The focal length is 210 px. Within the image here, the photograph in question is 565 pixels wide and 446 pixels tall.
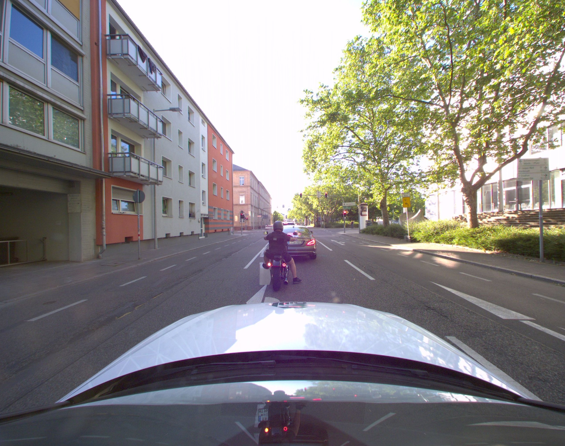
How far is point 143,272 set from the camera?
23.8 ft

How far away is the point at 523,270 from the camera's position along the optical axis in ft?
20.8

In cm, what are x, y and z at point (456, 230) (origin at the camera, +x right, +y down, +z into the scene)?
(953, 49, 1187)

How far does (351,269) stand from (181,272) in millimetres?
5675

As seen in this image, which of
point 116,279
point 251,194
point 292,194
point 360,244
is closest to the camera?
point 116,279

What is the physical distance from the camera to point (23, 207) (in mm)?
9099

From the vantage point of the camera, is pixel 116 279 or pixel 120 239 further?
pixel 120 239

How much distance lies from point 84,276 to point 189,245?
28.6 ft

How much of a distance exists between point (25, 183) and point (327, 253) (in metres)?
12.0

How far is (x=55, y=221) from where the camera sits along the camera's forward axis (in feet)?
29.8

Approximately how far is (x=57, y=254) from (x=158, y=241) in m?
5.08

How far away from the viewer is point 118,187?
10608 millimetres

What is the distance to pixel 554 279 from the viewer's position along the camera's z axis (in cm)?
540

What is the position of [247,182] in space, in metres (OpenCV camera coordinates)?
(-9.08, -8.93, 48.71)

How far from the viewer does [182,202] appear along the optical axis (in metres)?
17.0

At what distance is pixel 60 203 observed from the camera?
9.07m

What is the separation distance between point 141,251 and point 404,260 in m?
13.5

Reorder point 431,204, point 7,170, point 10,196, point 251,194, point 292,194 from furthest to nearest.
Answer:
1. point 292,194
2. point 251,194
3. point 431,204
4. point 10,196
5. point 7,170

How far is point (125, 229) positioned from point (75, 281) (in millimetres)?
5317

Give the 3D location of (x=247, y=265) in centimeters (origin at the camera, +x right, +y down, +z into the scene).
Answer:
(-143, 159, 783)

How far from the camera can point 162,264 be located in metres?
8.69
